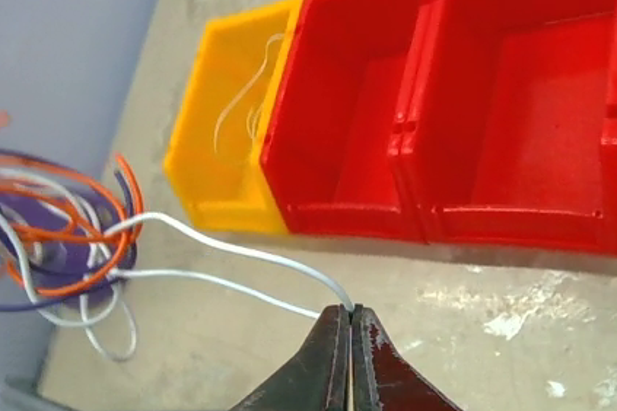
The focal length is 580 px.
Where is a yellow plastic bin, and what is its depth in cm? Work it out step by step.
Position in the image: (210, 162)
Endpoints: (223, 229), (236, 15)
Size in the image = sqrt((236 - 223)^2 + (229 - 15)^2) = 214 px
Physical size ≈ 18.1 cm
Distance from the camera = focal length * physical size / size in the image = 580 * 18.1 / 214 = 49.1 cm
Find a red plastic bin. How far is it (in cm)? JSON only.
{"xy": [525, 140], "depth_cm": 37.5}
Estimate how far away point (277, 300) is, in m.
0.463
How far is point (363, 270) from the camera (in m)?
0.426
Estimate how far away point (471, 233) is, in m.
0.341
